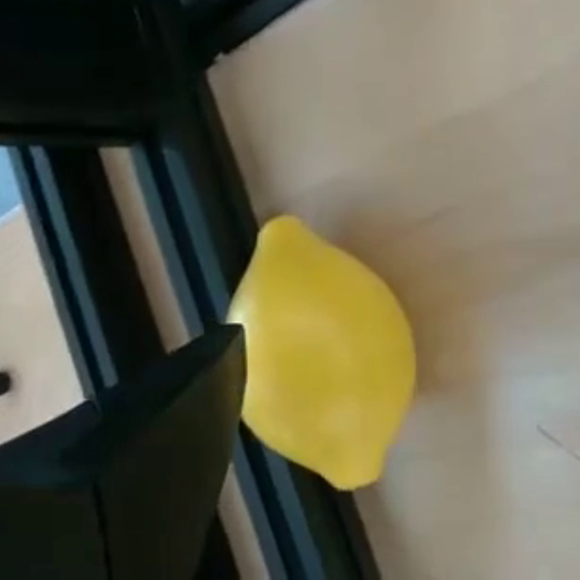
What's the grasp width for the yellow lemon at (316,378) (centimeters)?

4.5 centimeters

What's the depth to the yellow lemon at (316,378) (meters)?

0.131 meters

